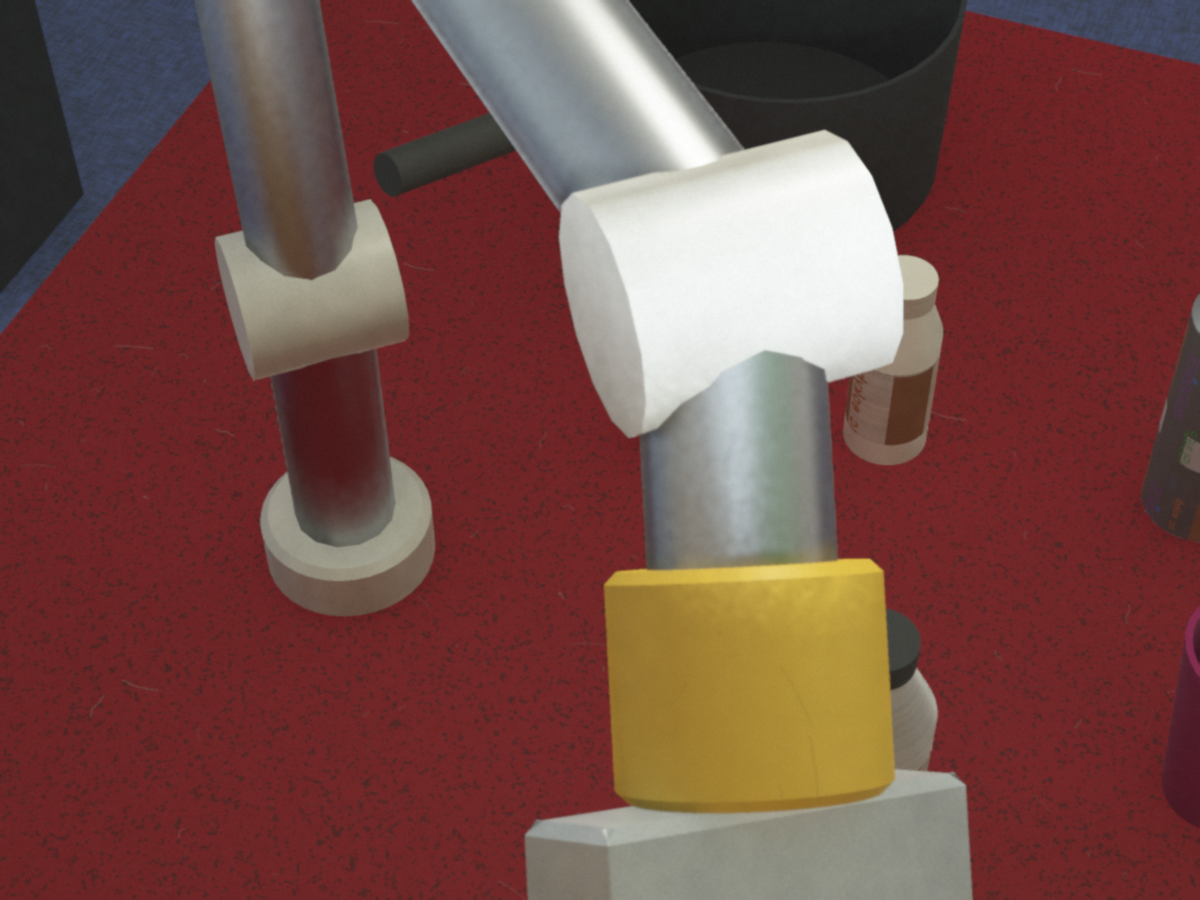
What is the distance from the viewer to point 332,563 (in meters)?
0.981

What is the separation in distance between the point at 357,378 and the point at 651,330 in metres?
0.437

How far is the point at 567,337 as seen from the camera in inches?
44.31

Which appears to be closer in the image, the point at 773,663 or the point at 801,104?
the point at 773,663

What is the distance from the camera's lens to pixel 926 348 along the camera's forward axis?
1008 millimetres

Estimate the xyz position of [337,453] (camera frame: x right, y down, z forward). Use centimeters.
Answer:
(-11.6, 0.2, 93.9)

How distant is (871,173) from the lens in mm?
1127

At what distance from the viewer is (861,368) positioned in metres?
0.523

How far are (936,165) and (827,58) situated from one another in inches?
4.82

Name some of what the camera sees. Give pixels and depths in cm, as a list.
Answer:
- bottle [903, 385]: 102.1 cm

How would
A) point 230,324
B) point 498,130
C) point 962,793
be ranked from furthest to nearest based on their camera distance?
point 230,324 > point 498,130 > point 962,793

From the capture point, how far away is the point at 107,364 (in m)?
1.115

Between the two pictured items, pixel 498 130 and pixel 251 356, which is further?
pixel 498 130

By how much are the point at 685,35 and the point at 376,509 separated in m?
0.427

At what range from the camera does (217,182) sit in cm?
121.0

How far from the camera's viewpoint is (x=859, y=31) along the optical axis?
1.257m

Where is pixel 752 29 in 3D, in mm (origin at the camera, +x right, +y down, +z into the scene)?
(92, -254, 1278)

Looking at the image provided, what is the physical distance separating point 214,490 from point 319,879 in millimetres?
231
